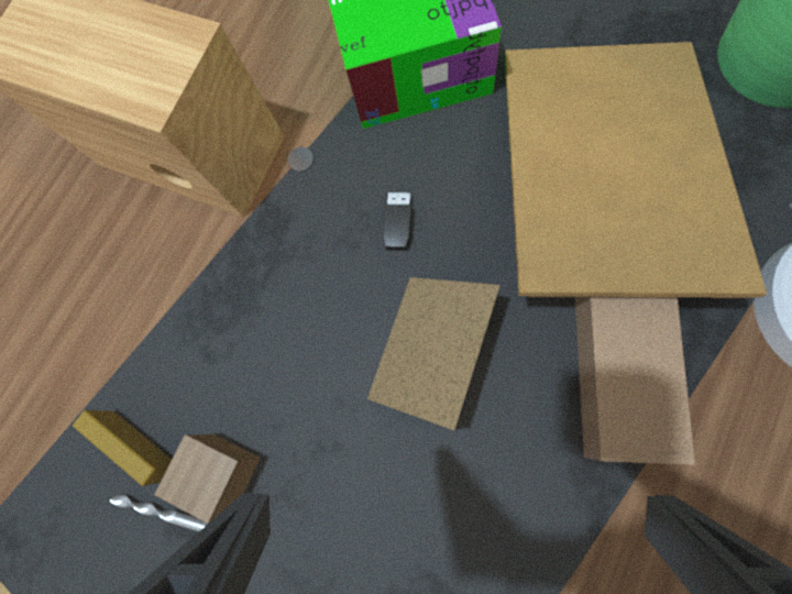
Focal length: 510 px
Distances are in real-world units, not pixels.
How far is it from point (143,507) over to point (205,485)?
6.0 centimetres
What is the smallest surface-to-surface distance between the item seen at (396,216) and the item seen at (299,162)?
6.0 centimetres
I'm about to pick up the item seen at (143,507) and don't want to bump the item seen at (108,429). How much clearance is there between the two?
1.3 centimetres
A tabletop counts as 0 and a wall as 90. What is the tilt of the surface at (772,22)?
87 deg
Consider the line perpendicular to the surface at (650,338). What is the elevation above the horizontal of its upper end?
90 deg
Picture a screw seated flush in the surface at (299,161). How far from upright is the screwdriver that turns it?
0 deg
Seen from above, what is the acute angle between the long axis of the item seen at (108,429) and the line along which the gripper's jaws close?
34 deg
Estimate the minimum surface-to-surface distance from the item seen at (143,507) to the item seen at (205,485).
0.7 centimetres
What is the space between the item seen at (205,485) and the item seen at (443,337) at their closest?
7.3 centimetres
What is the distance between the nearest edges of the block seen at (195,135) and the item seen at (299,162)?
1.1 centimetres
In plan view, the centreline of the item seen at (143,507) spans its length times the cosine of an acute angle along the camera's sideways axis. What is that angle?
14 deg
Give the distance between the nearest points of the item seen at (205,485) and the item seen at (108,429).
1.0 centimetres
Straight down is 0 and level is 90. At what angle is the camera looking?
15 deg
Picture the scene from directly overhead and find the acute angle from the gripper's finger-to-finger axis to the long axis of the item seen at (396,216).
87 deg
